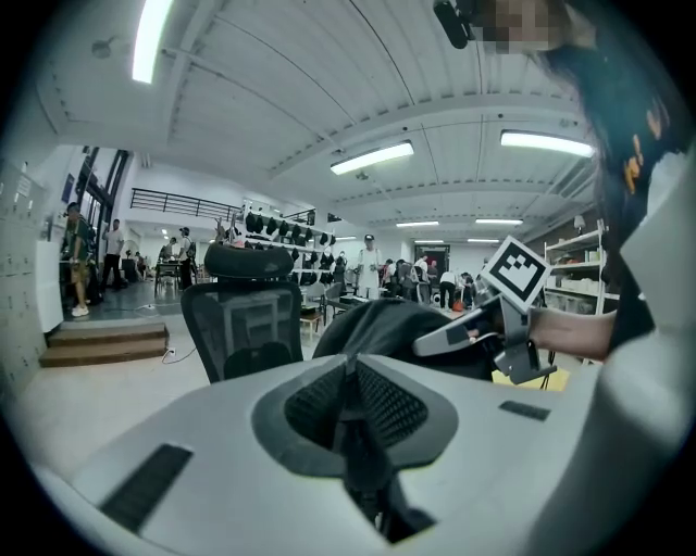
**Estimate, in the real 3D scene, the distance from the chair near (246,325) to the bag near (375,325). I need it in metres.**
0.638 metres

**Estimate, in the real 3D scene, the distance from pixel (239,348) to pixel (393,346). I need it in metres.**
0.661 metres

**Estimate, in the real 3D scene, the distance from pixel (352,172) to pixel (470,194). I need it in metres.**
2.523 metres

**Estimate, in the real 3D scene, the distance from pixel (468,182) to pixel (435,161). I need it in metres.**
0.993 metres

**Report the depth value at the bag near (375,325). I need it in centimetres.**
19.3 centimetres

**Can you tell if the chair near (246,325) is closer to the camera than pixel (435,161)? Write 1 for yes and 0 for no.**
1

